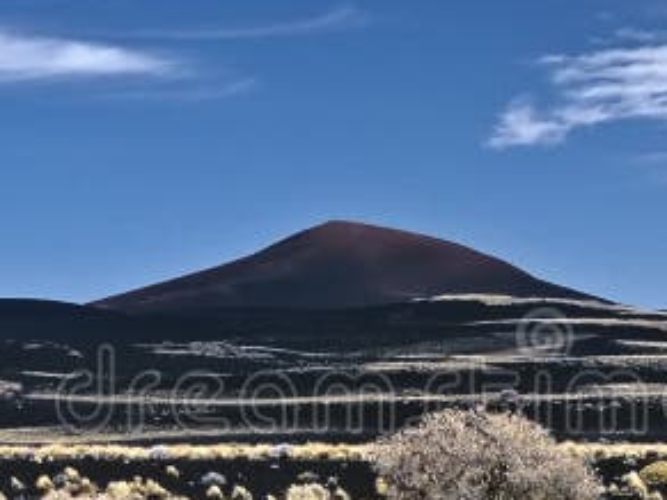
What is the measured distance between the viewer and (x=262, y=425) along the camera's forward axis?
219 feet

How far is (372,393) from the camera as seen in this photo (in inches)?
3129

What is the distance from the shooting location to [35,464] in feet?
153

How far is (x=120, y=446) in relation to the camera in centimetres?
5995

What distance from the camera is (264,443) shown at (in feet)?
187

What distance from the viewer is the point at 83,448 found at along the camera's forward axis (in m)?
57.2

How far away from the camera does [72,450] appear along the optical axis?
5391 cm
